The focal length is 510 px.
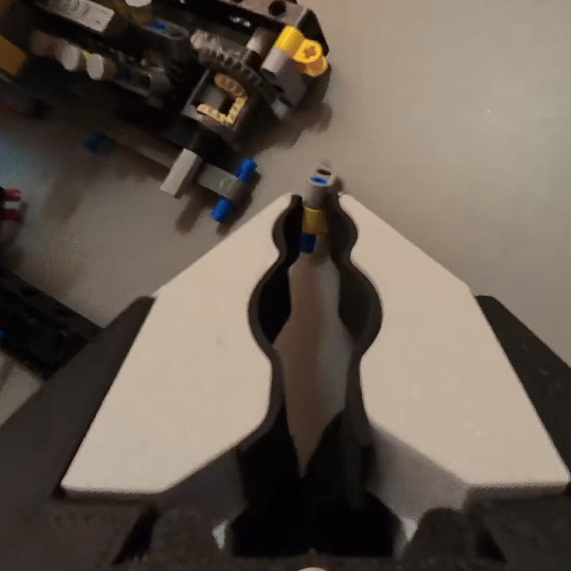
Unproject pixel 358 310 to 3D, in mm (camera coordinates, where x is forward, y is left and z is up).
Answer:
(103, -15, -5)

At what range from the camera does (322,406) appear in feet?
0.504

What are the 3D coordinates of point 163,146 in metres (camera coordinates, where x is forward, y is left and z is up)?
(0.182, 0.043, 0.050)

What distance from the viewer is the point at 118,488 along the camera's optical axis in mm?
67

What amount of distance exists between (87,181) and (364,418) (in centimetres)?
16.6

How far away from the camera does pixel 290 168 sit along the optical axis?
0.173 meters

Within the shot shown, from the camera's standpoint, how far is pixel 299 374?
158mm

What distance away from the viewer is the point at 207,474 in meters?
0.068

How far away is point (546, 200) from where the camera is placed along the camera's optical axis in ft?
0.470

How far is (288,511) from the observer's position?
15.0 centimetres

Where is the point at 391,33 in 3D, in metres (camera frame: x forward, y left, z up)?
(0.171, -0.038, 0.089)

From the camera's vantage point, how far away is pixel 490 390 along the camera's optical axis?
0.076m

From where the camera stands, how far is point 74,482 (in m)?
0.068
